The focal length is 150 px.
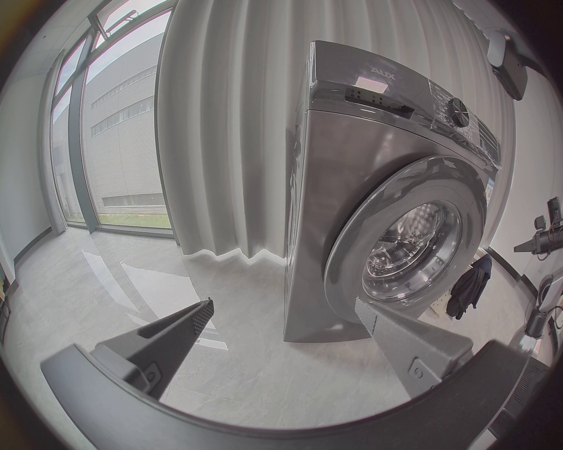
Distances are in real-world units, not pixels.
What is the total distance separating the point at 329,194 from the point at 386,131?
5.46 inches

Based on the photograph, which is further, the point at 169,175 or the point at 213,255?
the point at 213,255

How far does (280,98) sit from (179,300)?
1.07 m

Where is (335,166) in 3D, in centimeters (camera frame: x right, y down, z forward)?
(8.3, -8.9, 21.8)

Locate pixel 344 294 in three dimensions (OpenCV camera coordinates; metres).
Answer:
(0.139, 0.154, 0.308)

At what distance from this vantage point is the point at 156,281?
711 millimetres

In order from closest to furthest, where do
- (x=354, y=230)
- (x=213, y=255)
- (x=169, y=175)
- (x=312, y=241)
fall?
(x=354, y=230) < (x=312, y=241) < (x=169, y=175) < (x=213, y=255)

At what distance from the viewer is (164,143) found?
615 mm

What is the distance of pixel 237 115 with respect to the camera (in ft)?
1.93

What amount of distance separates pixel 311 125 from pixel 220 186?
697 mm

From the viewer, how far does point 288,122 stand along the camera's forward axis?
597 mm

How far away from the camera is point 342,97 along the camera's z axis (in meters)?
0.17

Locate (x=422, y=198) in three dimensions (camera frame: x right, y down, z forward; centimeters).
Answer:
(25.6, -4.8, 21.5)

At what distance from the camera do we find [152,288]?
66.3 cm

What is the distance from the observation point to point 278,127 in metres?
0.62

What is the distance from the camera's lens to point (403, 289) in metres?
0.36

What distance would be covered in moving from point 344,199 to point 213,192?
717 mm

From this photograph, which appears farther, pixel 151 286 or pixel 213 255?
pixel 213 255

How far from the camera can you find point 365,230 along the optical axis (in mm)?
231

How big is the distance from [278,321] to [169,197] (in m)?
0.86

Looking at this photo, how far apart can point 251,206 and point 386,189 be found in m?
0.69

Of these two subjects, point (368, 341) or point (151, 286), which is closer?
point (368, 341)

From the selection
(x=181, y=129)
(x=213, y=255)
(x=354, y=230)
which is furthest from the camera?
(x=213, y=255)
